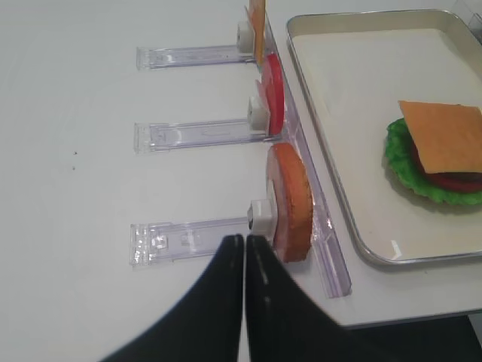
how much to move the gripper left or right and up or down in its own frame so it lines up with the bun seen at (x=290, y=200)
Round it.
3 cm to the right; 5 cm down
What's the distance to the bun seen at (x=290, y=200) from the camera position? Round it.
roughly 26 cm
